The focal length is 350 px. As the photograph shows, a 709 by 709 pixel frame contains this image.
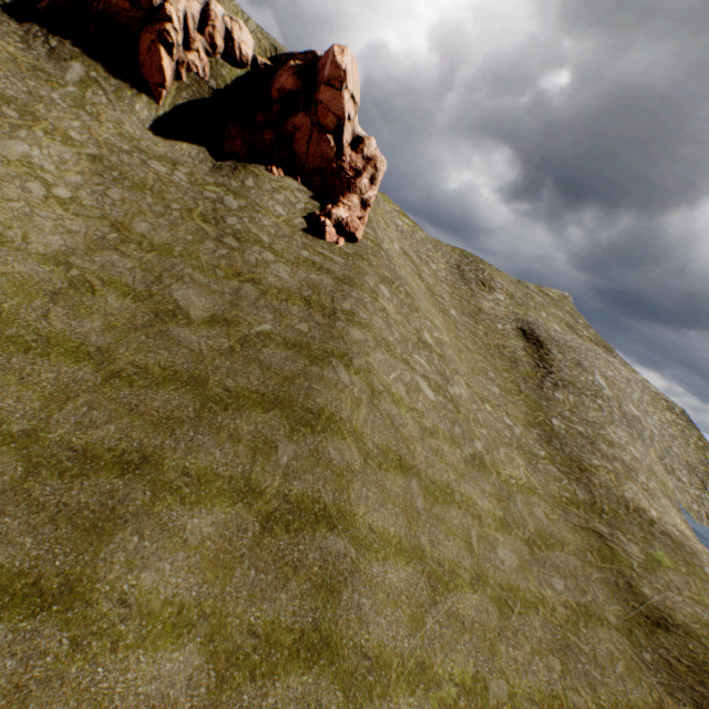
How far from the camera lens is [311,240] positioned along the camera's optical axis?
21031 mm

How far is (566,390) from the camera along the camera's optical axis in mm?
29703

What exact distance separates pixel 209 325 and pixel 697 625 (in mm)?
23668

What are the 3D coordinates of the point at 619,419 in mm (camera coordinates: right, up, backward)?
(22734, -5553, -30375)

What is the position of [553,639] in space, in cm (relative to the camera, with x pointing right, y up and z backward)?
(712, -1022, -1270)

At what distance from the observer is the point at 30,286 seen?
11984mm

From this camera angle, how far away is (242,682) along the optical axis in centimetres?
787

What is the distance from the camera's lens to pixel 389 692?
8953mm

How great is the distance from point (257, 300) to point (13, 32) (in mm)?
18984

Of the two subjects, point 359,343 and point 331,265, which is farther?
point 331,265

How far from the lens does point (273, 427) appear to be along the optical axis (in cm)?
1205

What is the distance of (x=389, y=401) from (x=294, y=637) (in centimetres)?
911

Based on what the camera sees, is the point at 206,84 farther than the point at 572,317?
No

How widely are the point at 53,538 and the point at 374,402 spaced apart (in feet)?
35.0

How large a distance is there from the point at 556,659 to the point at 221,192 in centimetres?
2560

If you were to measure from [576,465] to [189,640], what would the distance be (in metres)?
23.0

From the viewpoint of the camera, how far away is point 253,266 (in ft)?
57.1

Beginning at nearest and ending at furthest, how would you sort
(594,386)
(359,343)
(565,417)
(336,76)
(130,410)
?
(130,410), (359,343), (336,76), (565,417), (594,386)

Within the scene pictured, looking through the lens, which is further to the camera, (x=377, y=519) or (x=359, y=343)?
(x=359, y=343)

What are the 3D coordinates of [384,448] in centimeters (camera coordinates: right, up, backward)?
(121, -372, -1409)

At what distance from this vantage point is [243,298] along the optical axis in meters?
15.8

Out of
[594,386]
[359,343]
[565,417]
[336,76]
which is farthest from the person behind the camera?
[594,386]

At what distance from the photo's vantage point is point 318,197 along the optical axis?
24562mm
